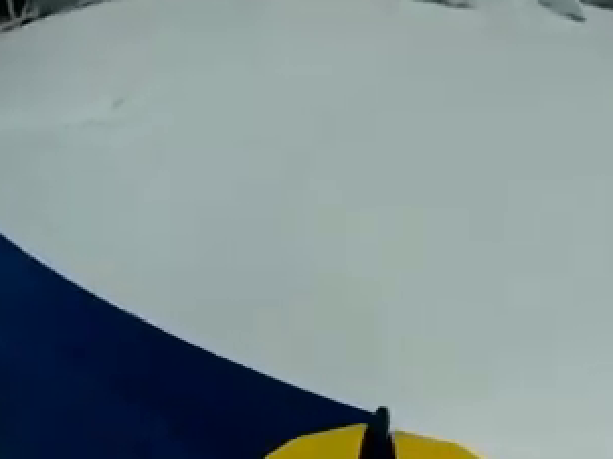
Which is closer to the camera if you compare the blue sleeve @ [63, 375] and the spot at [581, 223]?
The blue sleeve @ [63, 375].

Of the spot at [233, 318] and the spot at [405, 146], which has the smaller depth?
The spot at [233, 318].

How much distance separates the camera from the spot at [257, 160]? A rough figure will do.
27 cm.

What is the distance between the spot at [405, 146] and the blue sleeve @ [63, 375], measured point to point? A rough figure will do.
24 cm.

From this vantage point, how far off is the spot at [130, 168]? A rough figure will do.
28 cm.

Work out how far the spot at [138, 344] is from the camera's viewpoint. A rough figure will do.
16 cm.

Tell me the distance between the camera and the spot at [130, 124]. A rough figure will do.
33 cm.

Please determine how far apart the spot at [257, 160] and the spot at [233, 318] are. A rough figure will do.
12 cm.

